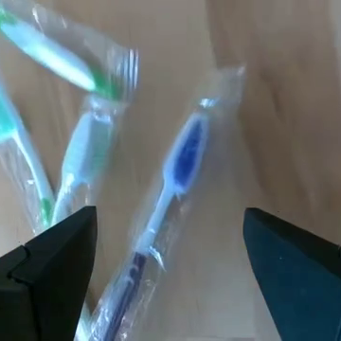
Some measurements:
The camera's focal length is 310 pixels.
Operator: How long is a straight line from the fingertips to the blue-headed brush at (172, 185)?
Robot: Estimated at 0.021 meters.
